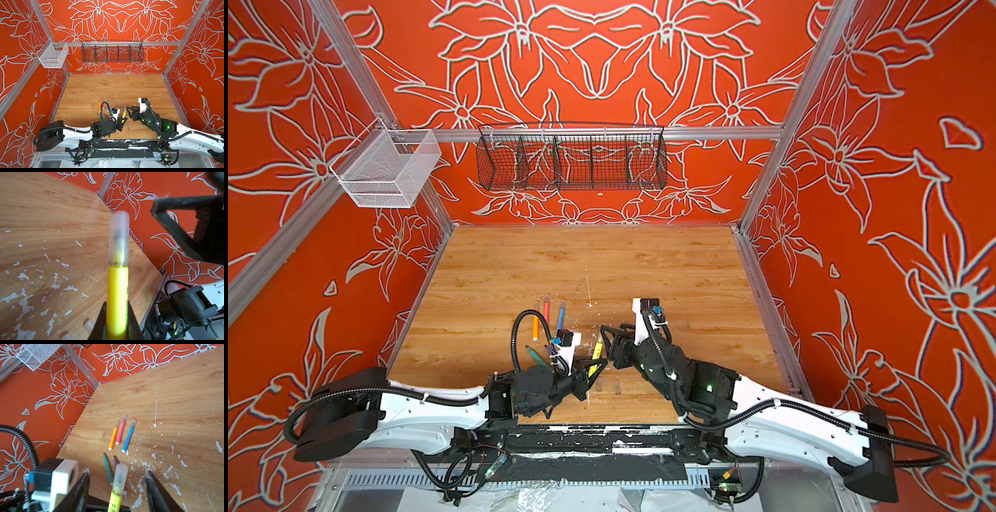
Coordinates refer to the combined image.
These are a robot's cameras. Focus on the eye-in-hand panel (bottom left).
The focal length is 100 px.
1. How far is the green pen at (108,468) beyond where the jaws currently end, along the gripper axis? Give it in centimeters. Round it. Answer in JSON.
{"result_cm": 19}
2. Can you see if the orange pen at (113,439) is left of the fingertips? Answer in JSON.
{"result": true}
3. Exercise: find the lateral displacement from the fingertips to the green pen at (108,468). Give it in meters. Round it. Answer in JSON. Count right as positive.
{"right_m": -0.03}
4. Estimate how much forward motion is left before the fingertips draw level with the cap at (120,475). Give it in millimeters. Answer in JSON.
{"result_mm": 22}
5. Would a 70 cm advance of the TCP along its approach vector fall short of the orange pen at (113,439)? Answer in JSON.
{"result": false}
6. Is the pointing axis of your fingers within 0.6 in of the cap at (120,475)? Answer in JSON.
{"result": false}
